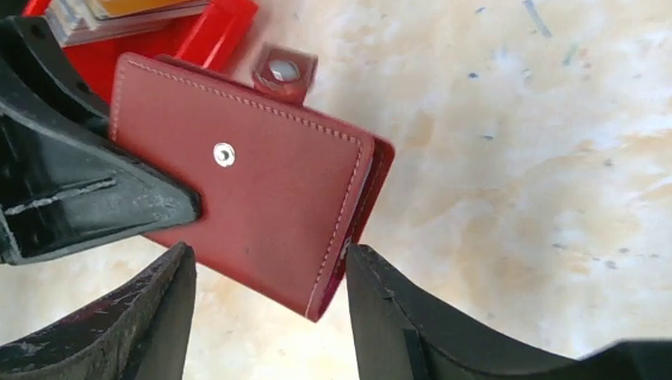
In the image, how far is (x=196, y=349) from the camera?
0.338m

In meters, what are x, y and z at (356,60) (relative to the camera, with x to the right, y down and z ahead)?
(0.012, -0.078, 0.310)

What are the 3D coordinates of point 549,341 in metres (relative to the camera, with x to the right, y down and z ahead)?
(0.090, 0.064, 0.228)

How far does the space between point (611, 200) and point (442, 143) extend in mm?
81

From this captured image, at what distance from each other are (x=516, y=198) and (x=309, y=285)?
0.116 m

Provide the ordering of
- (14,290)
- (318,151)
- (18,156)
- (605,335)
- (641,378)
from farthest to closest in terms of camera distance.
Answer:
(14,290) → (605,335) → (18,156) → (318,151) → (641,378)

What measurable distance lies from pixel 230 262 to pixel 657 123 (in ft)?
0.604

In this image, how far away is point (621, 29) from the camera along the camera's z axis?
237mm

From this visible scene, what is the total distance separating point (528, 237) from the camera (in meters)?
0.243

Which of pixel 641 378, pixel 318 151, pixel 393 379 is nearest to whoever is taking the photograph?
pixel 641 378

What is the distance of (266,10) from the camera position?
35.7 centimetres

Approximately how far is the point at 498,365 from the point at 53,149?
0.190 m

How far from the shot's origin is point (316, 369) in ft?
0.946

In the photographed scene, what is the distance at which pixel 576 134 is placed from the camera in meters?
0.240

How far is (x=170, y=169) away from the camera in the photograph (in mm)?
195

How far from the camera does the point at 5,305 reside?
481 millimetres

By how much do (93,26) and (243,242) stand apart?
241 mm

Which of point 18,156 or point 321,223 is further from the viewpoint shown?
point 18,156

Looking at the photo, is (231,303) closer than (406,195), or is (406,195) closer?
(406,195)

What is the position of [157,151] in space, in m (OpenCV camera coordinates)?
(-0.070, -0.015, 0.195)

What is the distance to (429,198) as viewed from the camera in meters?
0.271

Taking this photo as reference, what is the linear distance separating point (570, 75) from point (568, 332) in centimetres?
11.5

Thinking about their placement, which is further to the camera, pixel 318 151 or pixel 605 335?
pixel 605 335
